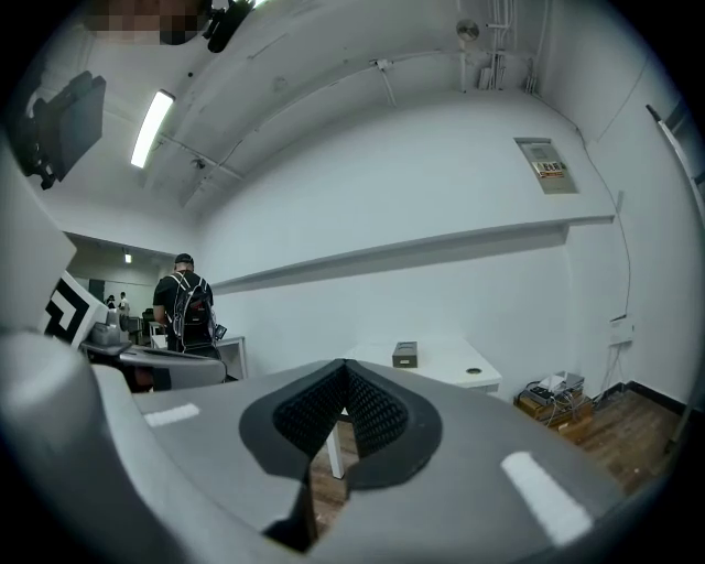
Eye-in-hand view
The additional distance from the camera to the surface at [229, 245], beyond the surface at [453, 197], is 105 centimeters.
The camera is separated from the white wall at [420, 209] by 109 centimeters.
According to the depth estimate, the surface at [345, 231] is 131 centimeters from the camera.
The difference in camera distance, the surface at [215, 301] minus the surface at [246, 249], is 54 centimeters.
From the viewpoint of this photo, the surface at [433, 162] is 107 centimeters away.
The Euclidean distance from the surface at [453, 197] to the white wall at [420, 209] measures 26 centimeters.
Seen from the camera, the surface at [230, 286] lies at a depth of 219 centimeters.
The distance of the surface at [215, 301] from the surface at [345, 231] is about 266 centimeters.
